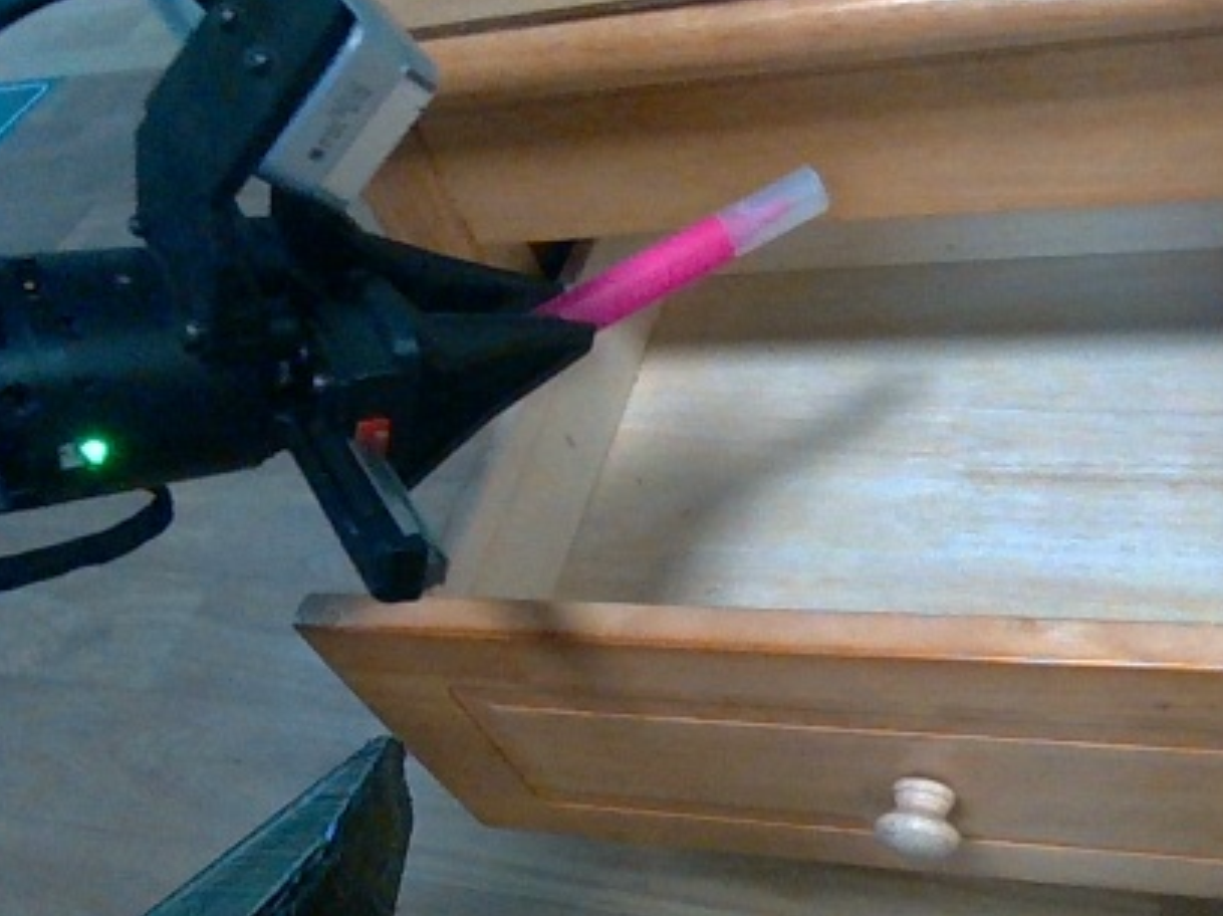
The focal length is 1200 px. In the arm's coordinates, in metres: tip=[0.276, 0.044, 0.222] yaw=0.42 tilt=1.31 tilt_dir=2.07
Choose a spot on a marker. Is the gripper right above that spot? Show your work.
Marker: at (670, 254)
Spot straight below the gripper: below the image
Offset right in the image ≈ -0.070 m
Offset up in the image ≈ 0.247 m
Image right, in the arm's axes = (cos(yaw), sin(yaw)) = (cos(0.42), sin(0.42)) = (0.913, 0.408)
Image up, in the arm's axes = (-sin(yaw), cos(yaw)) = (-0.408, 0.913)
Move = offset right × image right + offset up × image up = -0.070 × (0.913, 0.408) + 0.247 × (-0.408, 0.913) = (-0.165, 0.197) m
Target = tip + move = (0.276, 0.044) + (-0.165, 0.197) = (0.111, 0.241) m
Distance to move = √((-0.165)² + 0.197²) = 0.257 m
Lined up (within 0.02 m)? 0.257 ≥ 0.02, so no
